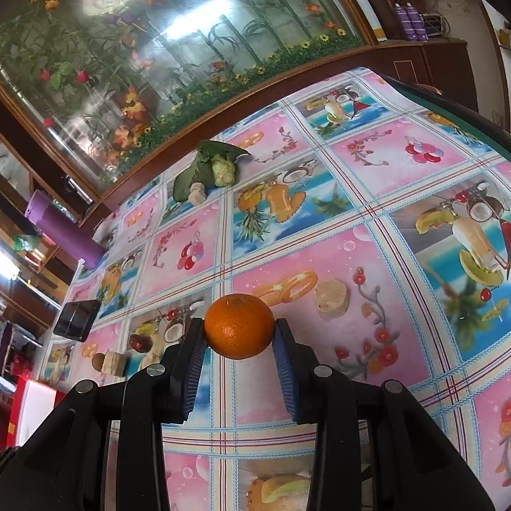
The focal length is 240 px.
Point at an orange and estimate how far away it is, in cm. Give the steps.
Location: (239, 323)
Edge pixels: (204, 326), (274, 326)
Size in pixels = 274 − 204 = 70 px
Physical size ≈ 3.4 cm
Depth = focal length × physical size / size in pixels = 240 × 3.4 / 70 = 11.7 cm
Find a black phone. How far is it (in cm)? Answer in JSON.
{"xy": [77, 316], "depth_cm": 35.8}
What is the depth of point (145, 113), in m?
1.026
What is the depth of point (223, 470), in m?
0.115
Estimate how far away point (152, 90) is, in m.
0.946
